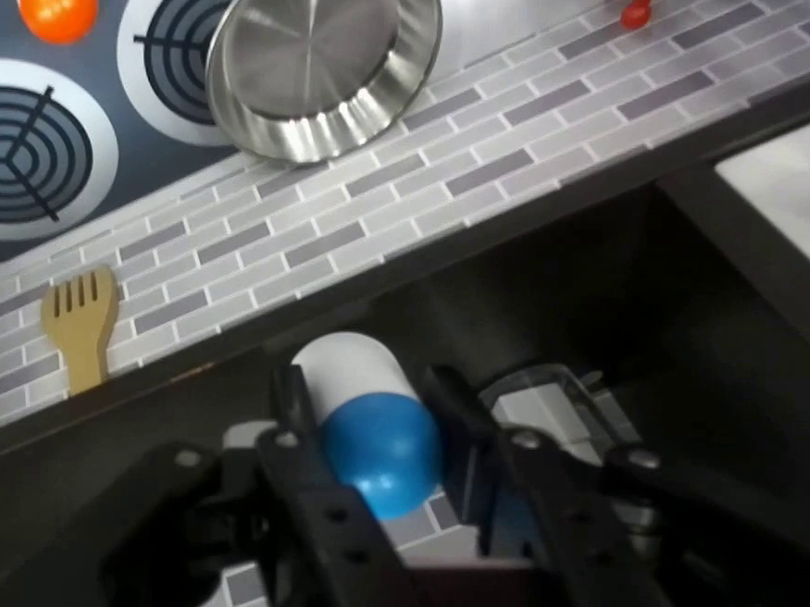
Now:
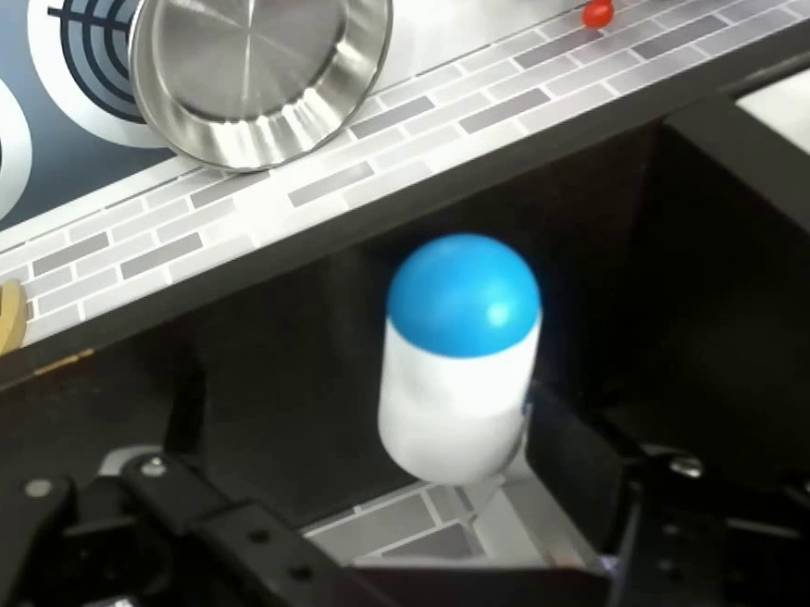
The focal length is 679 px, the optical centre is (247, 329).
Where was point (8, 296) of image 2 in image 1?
[102, 281]
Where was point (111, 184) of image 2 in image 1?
[185, 177]
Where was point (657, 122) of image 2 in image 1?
[649, 184]
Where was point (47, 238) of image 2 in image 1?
[130, 226]
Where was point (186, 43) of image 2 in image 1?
[254, 54]
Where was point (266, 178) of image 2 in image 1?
[325, 169]
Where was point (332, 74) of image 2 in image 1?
[383, 78]
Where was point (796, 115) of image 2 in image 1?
[764, 183]
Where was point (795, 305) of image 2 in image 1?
[749, 330]
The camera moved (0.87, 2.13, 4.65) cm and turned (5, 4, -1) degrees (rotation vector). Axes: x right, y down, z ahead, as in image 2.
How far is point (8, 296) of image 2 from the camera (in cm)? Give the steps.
Same point in image 1: (102, 281)
Lens distortion: small
Without the rotation = (102, 281) rotated by (-5, -4, 1) degrees = (52, 337)
Disparity in x = 52 − 8 = 44 px
Pixels from centre = 52 − 247 = -195 px
Depth = (focal length × move right − pixels from centre × move ahead) / disparity = (679 × 0.87 − (-195) × 4.65) / 44 = (590.73 − (-906.75)) / 44 = 1497.48 / 44 = 34.0 cm
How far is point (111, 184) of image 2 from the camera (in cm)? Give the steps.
Same point in image 1: (185, 177)
Lens distortion: small
Without the rotation = (185, 177) rotated by (-5, -4, 1) degrees = (140, 236)
Disparity in y = 236 − 184 = 52 px
Pixels from centre = 236 − 329 = -93 px
Depth = (focal length × move down − pixels from centre × move ahead) / disparity = (679 × 2.13 − (-93) × 4.65) / 52 = (1446.27 − (-432.45)) / 52 = 1878.72 / 52 = 36.1 cm
